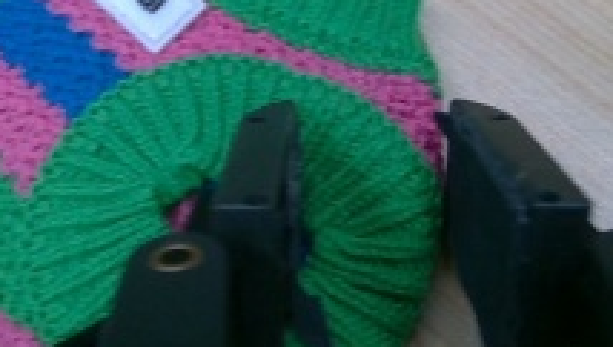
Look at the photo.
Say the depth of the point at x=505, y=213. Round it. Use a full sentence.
The estimated depth of the point at x=505, y=213 from the camera is 7 cm.
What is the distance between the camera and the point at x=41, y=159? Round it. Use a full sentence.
The depth of the point at x=41, y=159 is 10 cm.
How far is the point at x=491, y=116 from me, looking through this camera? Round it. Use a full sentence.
The point at x=491, y=116 appears at a camera distance of 9 cm.
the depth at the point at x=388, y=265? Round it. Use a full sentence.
The point at x=388, y=265 is at a depth of 9 cm.
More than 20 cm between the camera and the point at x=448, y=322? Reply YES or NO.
NO
